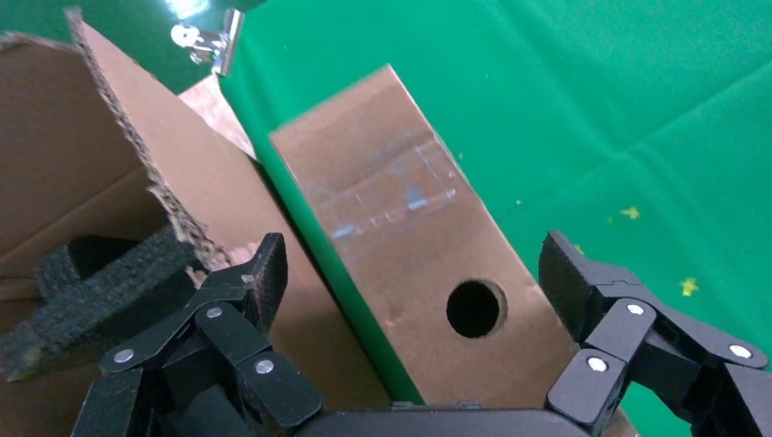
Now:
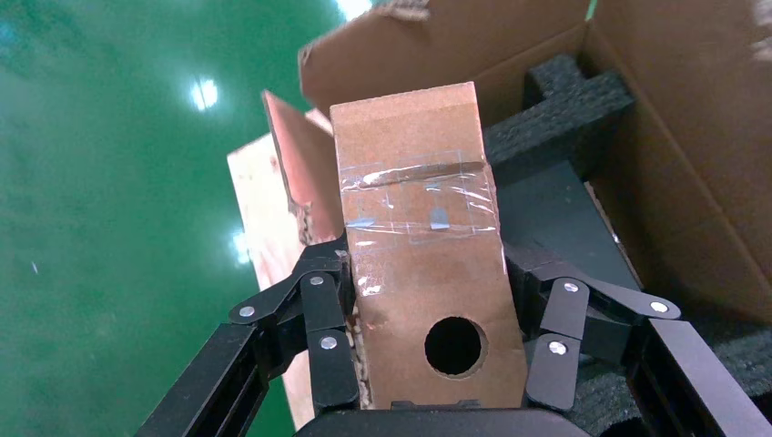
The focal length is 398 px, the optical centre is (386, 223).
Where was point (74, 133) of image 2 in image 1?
out of view
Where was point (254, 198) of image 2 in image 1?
out of view
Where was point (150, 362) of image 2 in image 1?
out of view
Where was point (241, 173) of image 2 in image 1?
out of view
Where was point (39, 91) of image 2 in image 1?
out of view
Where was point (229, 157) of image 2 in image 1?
out of view
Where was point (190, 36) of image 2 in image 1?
out of view
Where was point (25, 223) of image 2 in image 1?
out of view
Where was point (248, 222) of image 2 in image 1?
out of view
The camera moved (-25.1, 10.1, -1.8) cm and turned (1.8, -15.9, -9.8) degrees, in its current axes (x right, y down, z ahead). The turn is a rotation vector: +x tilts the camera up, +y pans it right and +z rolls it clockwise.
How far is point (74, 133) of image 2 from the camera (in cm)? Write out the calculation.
In image 1: out of view, so can't triangulate
Depth by eye ≈ 63.3 cm
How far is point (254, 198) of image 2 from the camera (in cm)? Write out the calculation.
In image 1: out of view, so can't triangulate
Depth by eye ≈ 51.9 cm
